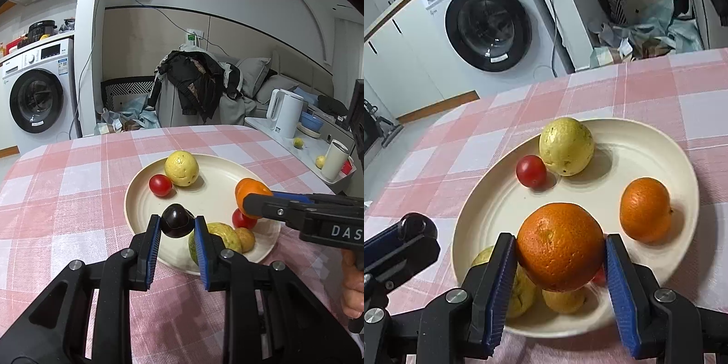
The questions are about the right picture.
[INFO] width (the yellow fruit at column 567, row 145): 4.7 centimeters
[INFO] real distance the cream plate at column 657, row 150 to the large orange at column 560, row 247: 14.2 centimeters
[INFO] further back: the large orange at column 560, row 247 or the yellow fruit at column 567, row 145: The yellow fruit
